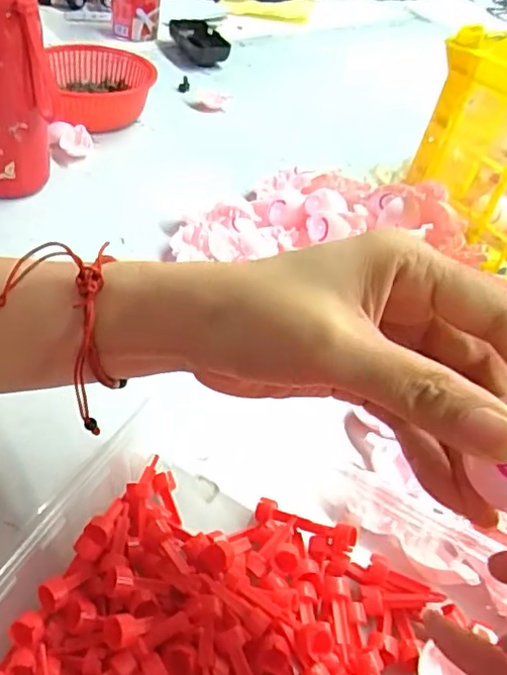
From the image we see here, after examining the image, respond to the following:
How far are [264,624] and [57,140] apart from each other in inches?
17.98

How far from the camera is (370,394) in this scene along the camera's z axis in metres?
0.20

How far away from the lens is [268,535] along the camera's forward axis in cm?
27.9

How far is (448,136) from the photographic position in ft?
1.59

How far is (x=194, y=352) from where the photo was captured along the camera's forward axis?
0.22 meters

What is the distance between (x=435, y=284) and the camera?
0.21 m

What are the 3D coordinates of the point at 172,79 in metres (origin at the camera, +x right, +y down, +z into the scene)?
(-0.102, -0.305, 0.702)

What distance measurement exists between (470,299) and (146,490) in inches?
6.34

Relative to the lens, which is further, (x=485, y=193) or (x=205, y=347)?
(x=485, y=193)

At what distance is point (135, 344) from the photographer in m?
0.23

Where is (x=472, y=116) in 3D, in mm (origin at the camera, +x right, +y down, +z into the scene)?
(151, -158, 464)

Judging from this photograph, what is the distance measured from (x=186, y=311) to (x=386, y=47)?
2.847 ft

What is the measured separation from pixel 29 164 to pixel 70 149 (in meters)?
0.09

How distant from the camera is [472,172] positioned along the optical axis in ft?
1.56

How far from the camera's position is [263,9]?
95.2cm

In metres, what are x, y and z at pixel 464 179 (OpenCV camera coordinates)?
(0.151, -0.118, 0.480)

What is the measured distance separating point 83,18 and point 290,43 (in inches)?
11.72

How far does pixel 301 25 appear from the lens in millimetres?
909

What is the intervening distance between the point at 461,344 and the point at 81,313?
13.8cm
